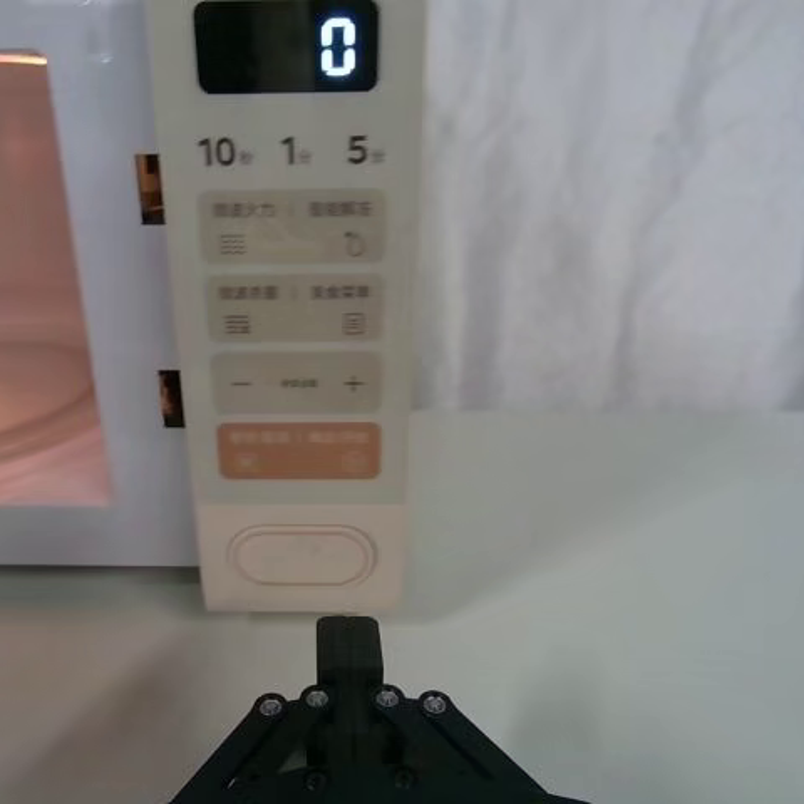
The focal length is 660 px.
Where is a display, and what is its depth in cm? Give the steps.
Position in the image: (257, 46)
Edge pixels: (196, 46), (377, 46)
Size in the image = 377 − 196 = 181 px
Physical size ≈ 5.2 cm
Distance from the camera = focal length × physical size / size in the image = 660 × 5.2 / 181 = 19.0 cm
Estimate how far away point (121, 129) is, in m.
0.20
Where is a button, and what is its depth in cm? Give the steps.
Position in the image: (268, 553)
Edge pixels: (230, 556), (374, 556)
Size in the image = 374 − 230 = 144 px
Physical size ≈ 5.7 cm
Distance from the camera = focal length × physical size / size in the image = 660 × 5.7 / 144 = 26.1 cm
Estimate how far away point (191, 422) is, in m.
0.24
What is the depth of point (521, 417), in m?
0.46
